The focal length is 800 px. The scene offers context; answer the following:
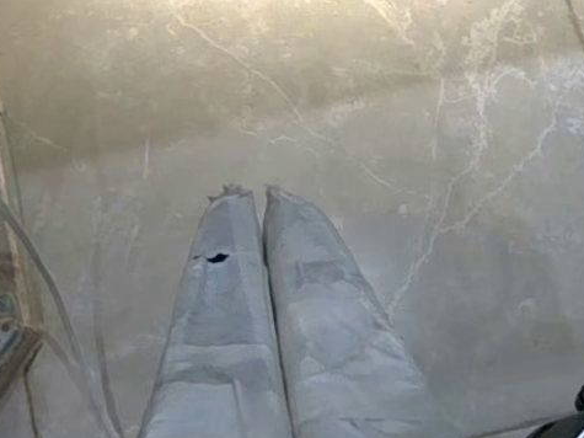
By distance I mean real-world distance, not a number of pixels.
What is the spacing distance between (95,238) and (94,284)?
0.04 m

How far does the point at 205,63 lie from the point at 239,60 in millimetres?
32

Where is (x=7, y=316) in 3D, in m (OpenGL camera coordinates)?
(-0.237, -0.082, -0.628)

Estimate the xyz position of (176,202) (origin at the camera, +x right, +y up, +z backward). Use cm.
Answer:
(-10.9, 1.3, -72.2)

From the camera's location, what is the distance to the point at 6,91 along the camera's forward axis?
28.89 inches

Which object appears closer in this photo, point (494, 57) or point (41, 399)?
point (41, 399)

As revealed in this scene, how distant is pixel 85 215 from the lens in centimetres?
70.7

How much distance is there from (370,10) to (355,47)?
0.144ft

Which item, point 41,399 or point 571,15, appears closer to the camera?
point 41,399

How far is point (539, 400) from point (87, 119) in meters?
0.48

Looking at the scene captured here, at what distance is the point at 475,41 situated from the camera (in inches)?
31.71

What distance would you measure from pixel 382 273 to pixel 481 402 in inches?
5.48

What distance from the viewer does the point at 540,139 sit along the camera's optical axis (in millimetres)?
782

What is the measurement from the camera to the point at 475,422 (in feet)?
2.29

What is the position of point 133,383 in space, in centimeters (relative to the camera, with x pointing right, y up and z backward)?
(-13.9, -14.4, -66.6)

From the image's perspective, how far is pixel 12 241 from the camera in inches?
26.01

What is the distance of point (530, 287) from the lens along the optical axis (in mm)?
738

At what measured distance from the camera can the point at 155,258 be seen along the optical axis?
2.308 ft

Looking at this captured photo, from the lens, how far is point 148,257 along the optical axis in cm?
70.3

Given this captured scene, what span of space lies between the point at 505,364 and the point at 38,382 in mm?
409
